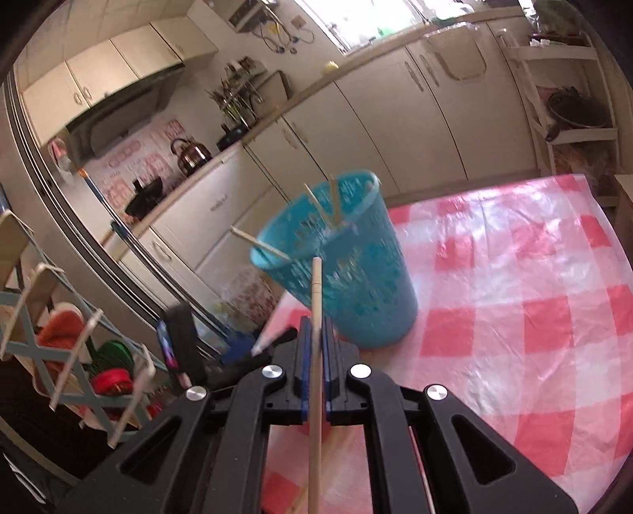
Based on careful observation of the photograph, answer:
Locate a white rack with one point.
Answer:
(71, 336)

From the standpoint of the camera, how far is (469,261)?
0.262 m

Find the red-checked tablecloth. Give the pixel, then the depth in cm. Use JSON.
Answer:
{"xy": [514, 316], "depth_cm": 18.0}

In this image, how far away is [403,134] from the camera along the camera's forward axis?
0.937m

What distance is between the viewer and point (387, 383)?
0.228 feet

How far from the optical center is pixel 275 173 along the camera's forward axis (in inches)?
58.40

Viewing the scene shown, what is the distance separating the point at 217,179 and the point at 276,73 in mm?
956

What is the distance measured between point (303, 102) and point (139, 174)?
1.268 metres

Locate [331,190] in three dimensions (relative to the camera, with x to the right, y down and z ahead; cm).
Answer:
(1.6, -7.9, 25.2)

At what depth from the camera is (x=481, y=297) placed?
221mm

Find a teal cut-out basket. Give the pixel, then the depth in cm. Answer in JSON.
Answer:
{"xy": [348, 260], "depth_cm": 18.8}

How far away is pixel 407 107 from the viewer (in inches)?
32.48

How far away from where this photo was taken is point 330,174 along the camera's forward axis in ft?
4.297

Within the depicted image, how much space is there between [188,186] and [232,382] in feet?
4.069

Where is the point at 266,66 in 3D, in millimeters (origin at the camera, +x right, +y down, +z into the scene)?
(-373, -1493, 1345)

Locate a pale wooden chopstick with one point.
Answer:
(315, 375)

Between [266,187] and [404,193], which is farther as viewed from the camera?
[266,187]

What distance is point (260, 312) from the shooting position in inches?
43.90

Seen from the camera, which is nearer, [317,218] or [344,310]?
[344,310]

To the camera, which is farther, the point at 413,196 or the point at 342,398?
the point at 413,196

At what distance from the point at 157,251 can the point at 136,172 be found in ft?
2.793
